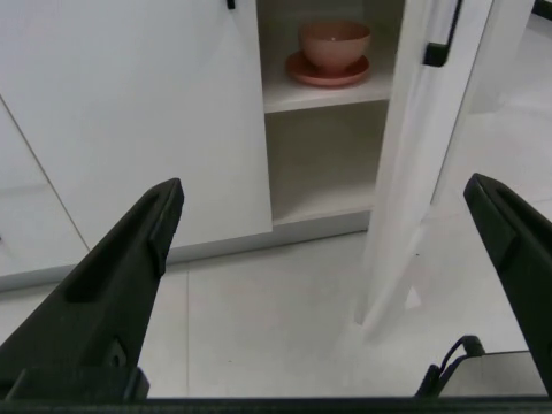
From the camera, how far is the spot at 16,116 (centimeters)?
Approx. 59.0 cm
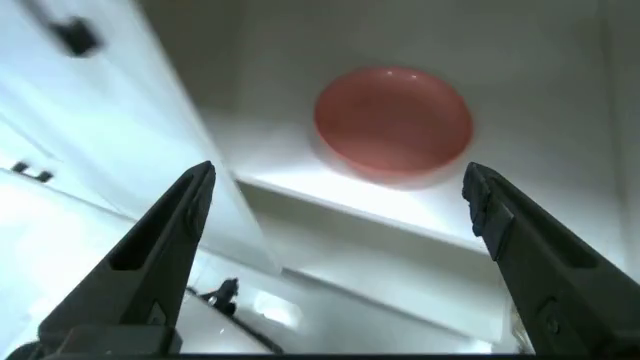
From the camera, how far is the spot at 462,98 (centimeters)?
Approx. 32.1 cm
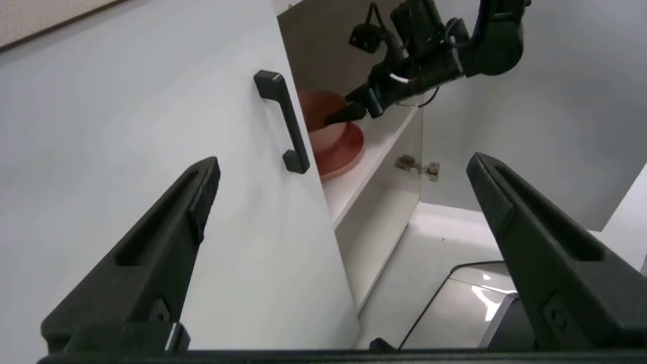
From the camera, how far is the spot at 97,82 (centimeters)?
Approx. 15.5 cm
